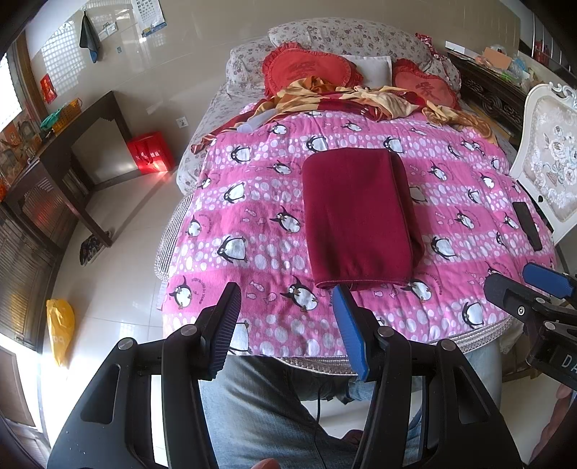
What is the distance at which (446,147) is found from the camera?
435 millimetres

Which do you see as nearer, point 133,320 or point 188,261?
point 188,261

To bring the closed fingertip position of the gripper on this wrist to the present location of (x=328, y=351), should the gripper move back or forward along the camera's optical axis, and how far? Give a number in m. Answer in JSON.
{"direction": "forward", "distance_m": 0.136}

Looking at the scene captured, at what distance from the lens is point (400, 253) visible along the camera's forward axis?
11.85 inches

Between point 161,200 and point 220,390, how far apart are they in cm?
136.7

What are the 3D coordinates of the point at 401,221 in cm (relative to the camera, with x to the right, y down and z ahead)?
(18.3, -2.3, 31.6)

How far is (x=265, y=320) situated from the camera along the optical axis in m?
0.283

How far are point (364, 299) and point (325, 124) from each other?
1.399 ft

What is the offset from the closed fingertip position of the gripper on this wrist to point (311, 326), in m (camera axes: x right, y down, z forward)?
(0.035, 0.088, 0.155)

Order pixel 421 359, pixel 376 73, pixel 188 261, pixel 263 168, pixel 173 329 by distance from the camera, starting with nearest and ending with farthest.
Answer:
pixel 421 359, pixel 173 329, pixel 188 261, pixel 263 168, pixel 376 73

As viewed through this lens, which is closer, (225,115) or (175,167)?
(225,115)

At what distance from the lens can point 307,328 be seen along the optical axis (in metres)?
0.283

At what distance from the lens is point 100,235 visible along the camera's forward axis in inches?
39.87

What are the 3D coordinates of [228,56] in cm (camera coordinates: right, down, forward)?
(-34.9, -108.0, 98.0)

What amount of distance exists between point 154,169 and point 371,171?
1.651m

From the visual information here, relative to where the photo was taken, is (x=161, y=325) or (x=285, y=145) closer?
(x=285, y=145)

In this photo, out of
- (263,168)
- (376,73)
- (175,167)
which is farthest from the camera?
(175,167)

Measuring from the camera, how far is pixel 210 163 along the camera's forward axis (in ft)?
1.704

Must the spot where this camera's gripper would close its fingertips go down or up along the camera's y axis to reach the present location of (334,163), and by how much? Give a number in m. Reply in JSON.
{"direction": "up", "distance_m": 0.165}

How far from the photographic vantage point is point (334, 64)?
694 mm

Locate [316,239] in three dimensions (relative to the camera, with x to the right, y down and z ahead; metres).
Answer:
(0.046, 0.005, 0.331)

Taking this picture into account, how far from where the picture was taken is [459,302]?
0.887 ft

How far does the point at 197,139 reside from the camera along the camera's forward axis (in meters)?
0.682

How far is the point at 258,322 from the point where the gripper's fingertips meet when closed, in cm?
17.4

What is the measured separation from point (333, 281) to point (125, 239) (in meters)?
1.390

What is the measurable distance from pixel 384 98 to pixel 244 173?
0.475 meters

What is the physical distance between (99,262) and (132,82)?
4.080ft
